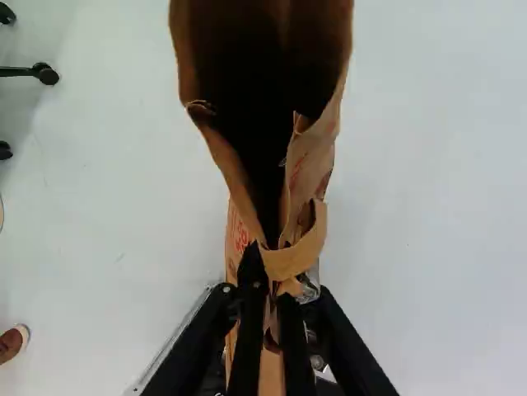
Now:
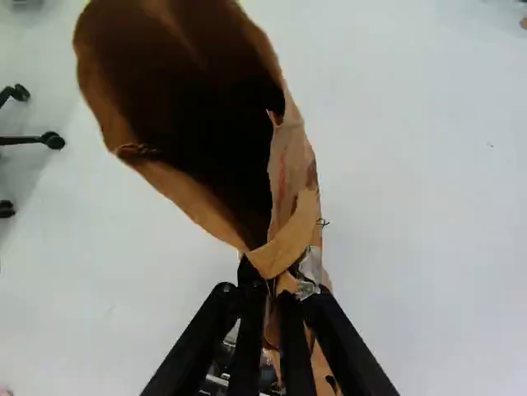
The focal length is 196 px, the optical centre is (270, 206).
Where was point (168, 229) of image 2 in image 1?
[174, 185]
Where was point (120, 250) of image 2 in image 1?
[125, 202]
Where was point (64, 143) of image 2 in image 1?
[58, 77]
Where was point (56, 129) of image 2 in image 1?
[49, 61]
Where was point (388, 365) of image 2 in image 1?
[380, 331]
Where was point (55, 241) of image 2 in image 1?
[57, 187]
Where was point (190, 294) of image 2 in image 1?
[197, 252]
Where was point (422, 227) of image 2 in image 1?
[443, 206]
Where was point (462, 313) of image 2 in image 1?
[462, 293]
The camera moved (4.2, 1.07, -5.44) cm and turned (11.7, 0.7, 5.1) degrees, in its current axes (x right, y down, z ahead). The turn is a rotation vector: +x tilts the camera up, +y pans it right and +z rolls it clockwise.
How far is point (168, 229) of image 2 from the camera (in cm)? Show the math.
In image 1: (174, 185)
Lens distortion: small
Corrected for the turn = (174, 185) rotated by (-11.7, -0.7, -5.1) degrees = (171, 234)
Parallax in y = 234 - 229 = 5 px, too small to triangulate
Depth ≈ 85.4 cm
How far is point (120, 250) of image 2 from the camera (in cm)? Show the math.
In image 1: (125, 202)
Lens distortion: small
Corrected for the turn = (125, 202) rotated by (-11.7, -0.7, -5.1) degrees = (120, 256)
Parallax in y = 256 - 250 = 6 px, too small to triangulate
Depth ≈ 83.5 cm
